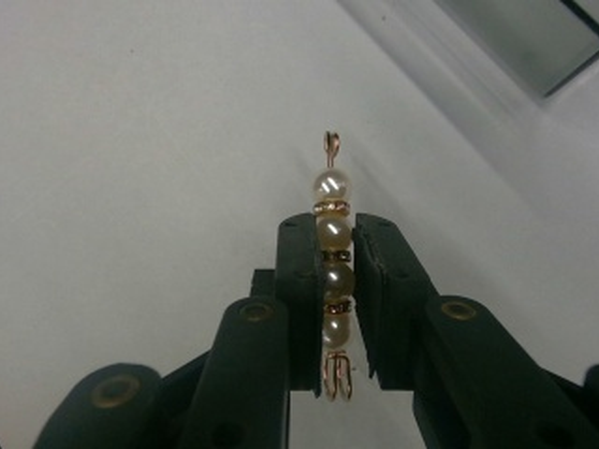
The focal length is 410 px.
Find which of point 519,116 and point 362,272 lies farther from the camera. point 519,116
If I'm looking through this camera, how far away is point 19,247, in mm? 157
How long would a straight line from point 103,270 to point 19,247 be, in mm? 37
Which is closer: point 233,388, point 15,118? point 233,388
What's the distance between point 233,388 and point 15,118, in mm? 164
what depth is point 103,270 at
Answer in mm. 152
From the camera, how far is point 394,212, in mm? 141
